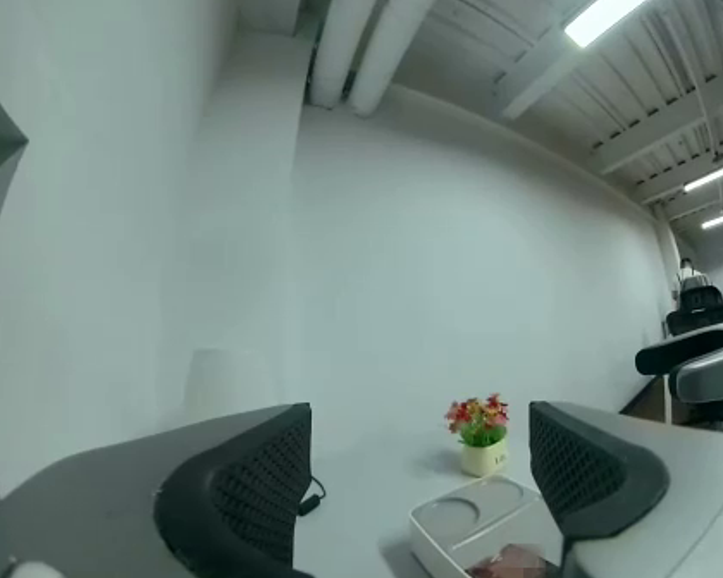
Measured from the camera, the spot at 372,467 is 0.68m away.
From the look of it, the spot at 214,308 is 0.79m from the camera.
The distance separating the spot at 472,236 and the spot at 615,391 is roughly 2.06m.
In this image, the depth of the spot at 615,391 is roughly 1.59m.
